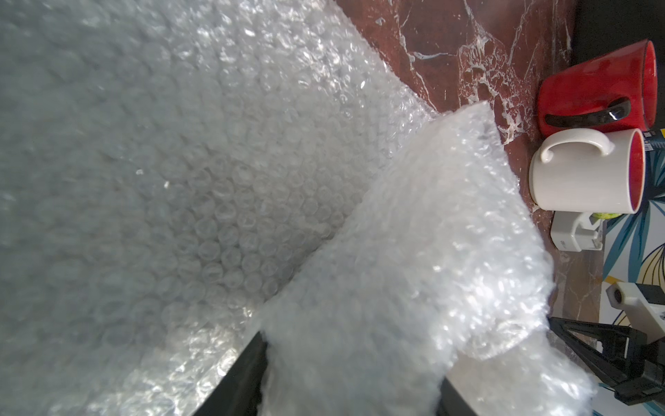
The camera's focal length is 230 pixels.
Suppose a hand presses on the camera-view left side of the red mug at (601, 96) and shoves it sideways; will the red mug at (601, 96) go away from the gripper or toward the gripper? Away from the gripper
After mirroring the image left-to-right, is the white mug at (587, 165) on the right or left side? Left
